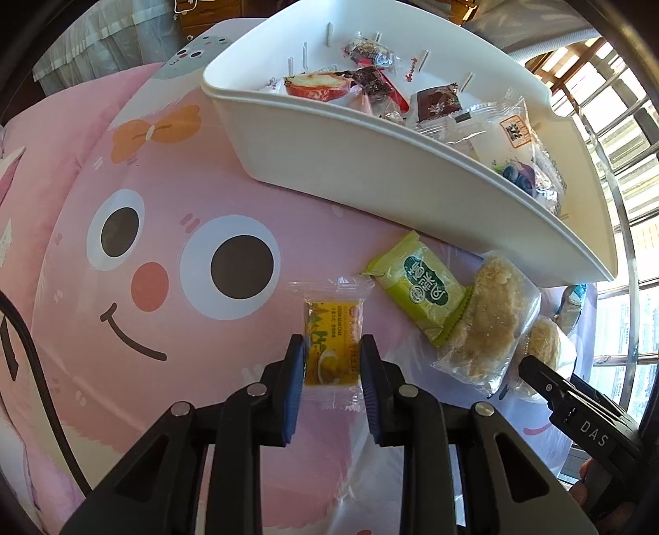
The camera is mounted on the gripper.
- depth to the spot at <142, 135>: 162mm
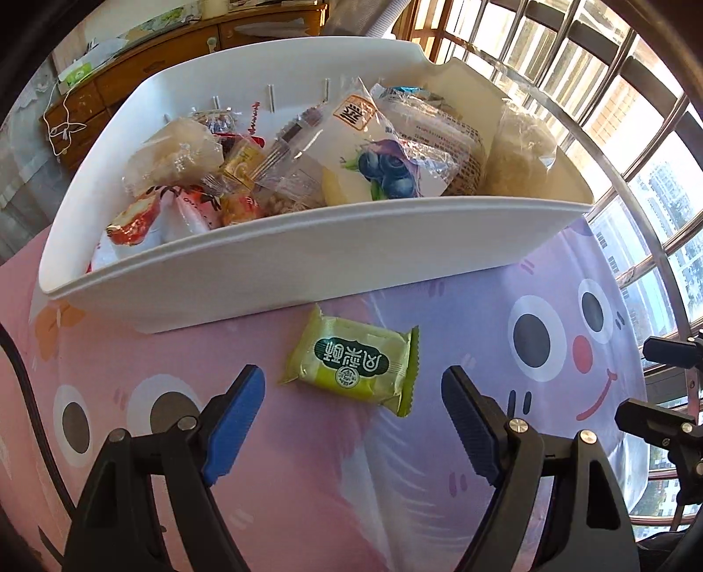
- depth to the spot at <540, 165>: 111mm
